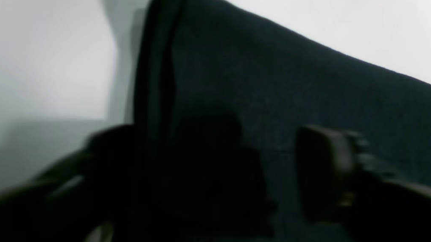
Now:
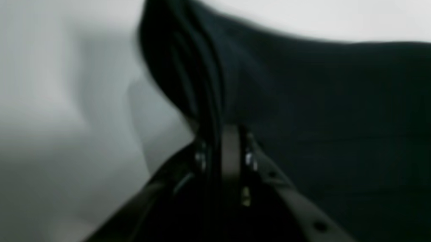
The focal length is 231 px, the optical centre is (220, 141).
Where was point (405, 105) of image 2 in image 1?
[382, 128]
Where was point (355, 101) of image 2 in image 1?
[344, 112]
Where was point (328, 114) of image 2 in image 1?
[318, 122]
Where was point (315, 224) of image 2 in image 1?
on the gripper
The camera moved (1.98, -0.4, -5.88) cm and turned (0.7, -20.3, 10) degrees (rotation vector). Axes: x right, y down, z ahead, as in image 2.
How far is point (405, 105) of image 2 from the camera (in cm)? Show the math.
In image 1: (382, 128)
Lens distortion: small
Without the rotation = (382, 128) rotated by (-0.7, 20.3, -10) degrees = (545, 77)
Parallax in x = 545 − 405 = 140 px
Pixels from centre = 545 − 220 = 325 px
Depth = (focal length × move right − pixels from centre × move ahead) / parallax = (231 × 1.98 − 325 × (-5.88)) / 140 = (457.38 − (-1911)) / 140 = 2368.38 / 140 = 16.9 cm
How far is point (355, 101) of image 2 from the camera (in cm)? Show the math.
In image 1: (344, 112)
Lens distortion: small
Without the rotation = (344, 112) rotated by (-0.7, 20.3, -10) degrees = (470, 70)
Parallax in x = 470 − 355 = 115 px
Pixels from centre = 470 − 220 = 250 px
Depth = (focal length × move right − pixels from centre × move ahead) / parallax = (231 × 1.98 − 250 × (-5.88)) / 115 = (457.38 − (-1470)) / 115 = 1927.38 / 115 = 16.8 cm
